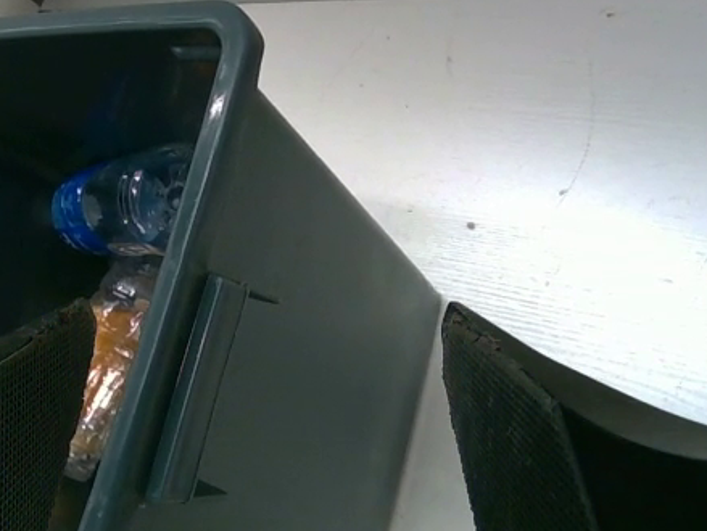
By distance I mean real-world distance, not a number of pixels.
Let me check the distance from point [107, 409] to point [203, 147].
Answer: About 12.6 inches.
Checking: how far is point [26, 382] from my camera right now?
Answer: Maybe 4.2 inches.
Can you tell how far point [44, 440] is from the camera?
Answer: Depth: 4.6 inches.
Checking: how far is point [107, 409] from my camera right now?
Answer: Estimated at 17.9 inches.
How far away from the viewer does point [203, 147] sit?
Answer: Estimated at 8.0 inches.
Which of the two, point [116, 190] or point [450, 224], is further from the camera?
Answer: Point [450, 224].
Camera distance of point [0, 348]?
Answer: 4.2 inches from the camera.
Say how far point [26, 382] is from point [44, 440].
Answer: roughly 0.6 inches
